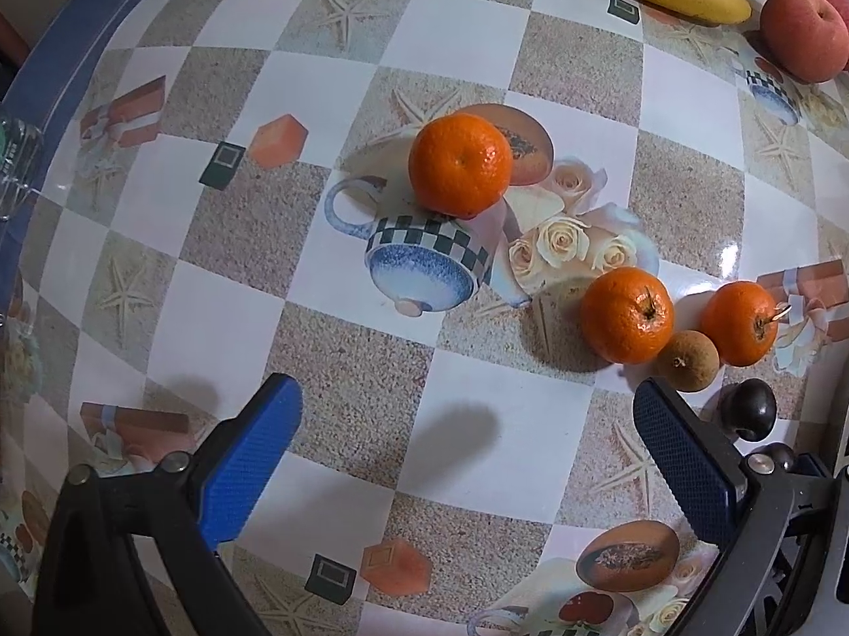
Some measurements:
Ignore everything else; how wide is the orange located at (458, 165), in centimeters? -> 3.8 centimeters, roughly.
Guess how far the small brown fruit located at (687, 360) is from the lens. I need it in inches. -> It's roughly 5.3 inches from the lens.
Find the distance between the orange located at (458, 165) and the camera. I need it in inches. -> Somewhere near 5.5 inches.
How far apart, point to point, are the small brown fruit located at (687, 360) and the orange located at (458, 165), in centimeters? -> Just about 11.5 centimeters.
